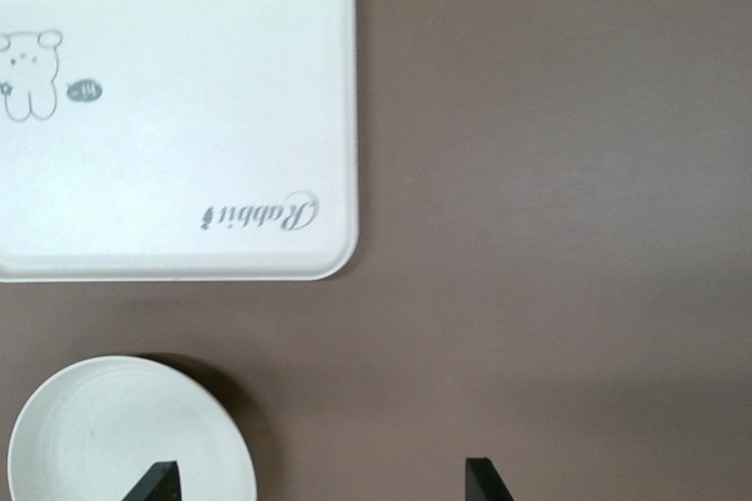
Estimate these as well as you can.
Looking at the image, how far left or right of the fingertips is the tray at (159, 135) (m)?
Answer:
left: 0.130m
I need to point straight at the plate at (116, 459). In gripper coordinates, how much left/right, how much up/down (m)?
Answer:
left: 0.177m, down: 0.098m
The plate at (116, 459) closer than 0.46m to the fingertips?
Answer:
yes
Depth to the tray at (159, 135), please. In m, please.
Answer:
0.349m
